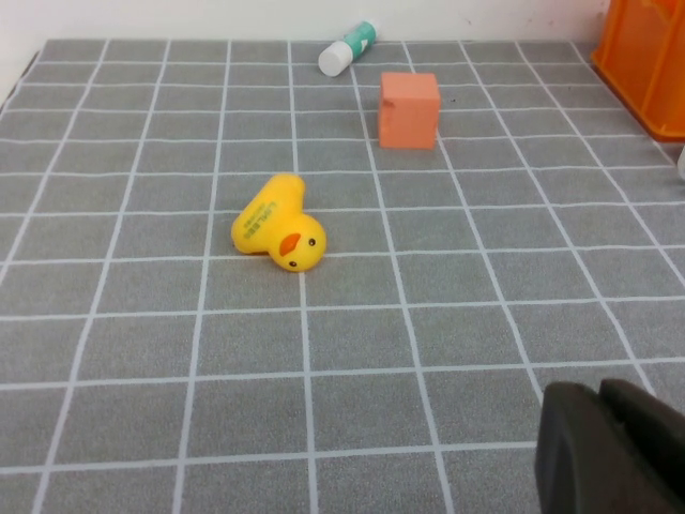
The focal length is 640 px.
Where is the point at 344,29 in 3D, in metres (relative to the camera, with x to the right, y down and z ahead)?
(0.004, -0.205, 0.563)

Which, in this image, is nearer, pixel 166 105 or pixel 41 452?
pixel 41 452

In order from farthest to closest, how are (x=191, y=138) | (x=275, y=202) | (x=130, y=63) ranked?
(x=130, y=63) → (x=191, y=138) → (x=275, y=202)

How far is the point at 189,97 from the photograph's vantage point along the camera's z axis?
0.48 meters

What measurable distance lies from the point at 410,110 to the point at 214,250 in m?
0.16

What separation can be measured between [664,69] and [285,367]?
1.087 ft

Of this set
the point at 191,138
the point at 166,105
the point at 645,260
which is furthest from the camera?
the point at 166,105

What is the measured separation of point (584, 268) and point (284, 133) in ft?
0.71

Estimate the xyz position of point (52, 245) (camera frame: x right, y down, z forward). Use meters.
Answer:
(-0.152, -0.011, 0.345)

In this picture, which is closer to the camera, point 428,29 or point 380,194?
point 380,194

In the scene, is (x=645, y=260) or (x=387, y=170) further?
(x=387, y=170)

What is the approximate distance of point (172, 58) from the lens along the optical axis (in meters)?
0.53

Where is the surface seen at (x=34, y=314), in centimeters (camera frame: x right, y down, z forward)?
(-14.3, 2.3, 30.7)

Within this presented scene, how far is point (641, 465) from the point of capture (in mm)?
83

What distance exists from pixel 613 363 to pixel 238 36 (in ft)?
1.37

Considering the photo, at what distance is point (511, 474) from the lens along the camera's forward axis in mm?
249

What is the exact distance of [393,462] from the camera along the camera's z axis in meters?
0.25

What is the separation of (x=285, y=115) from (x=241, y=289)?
0.607ft

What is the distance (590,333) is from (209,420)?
0.18m

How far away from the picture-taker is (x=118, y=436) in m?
0.26

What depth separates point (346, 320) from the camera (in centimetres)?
30.9

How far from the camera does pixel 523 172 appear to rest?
413 mm

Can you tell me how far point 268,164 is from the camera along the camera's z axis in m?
0.41
